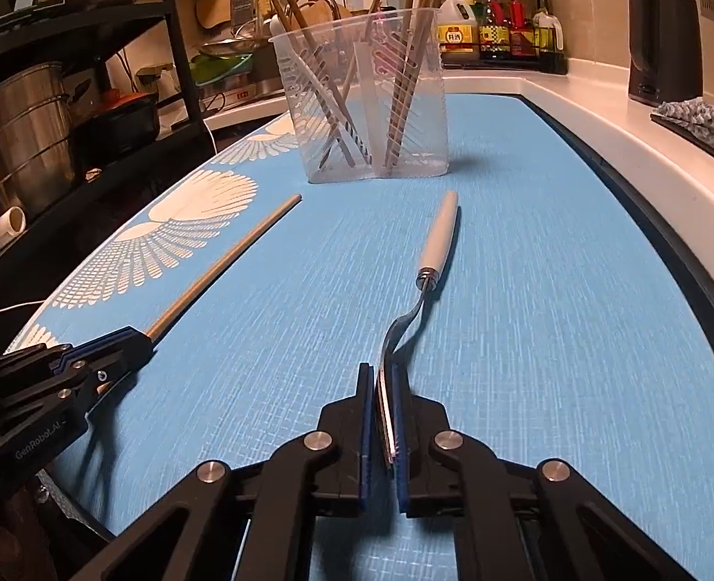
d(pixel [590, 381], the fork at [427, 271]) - 9.5 cm
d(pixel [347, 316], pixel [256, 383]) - 5.4 cm
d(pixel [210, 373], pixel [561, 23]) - 123.2 cm
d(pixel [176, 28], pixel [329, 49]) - 75.1 cm
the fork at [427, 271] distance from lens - 17.1 cm
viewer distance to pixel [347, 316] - 16.8 cm
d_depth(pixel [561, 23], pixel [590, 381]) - 57.7 cm
